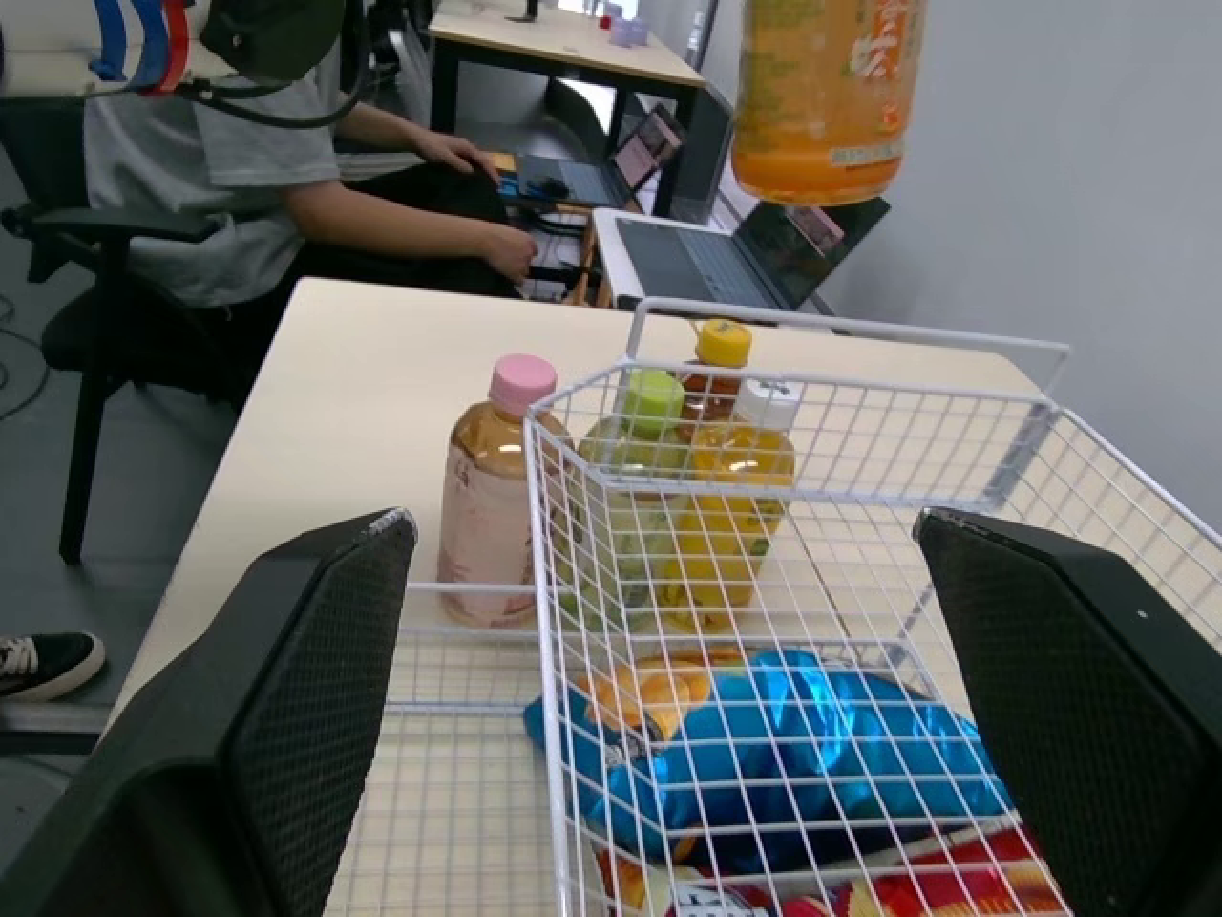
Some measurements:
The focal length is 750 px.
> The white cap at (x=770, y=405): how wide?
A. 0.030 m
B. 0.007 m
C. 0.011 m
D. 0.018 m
A
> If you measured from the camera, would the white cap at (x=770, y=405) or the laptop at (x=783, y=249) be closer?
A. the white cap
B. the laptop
A
